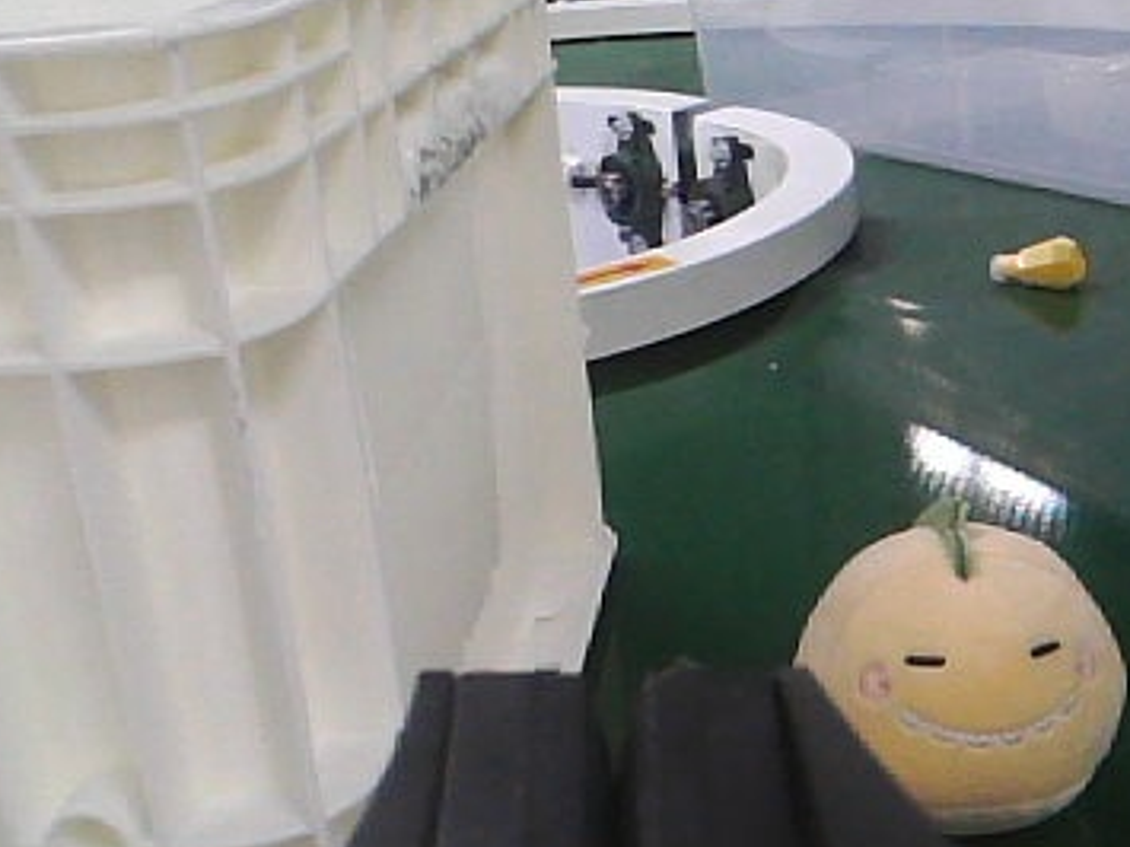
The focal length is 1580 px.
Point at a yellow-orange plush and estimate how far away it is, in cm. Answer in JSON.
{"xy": [959, 683], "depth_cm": 34.3}
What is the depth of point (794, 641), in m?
0.479
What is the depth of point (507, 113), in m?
0.417
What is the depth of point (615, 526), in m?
0.569
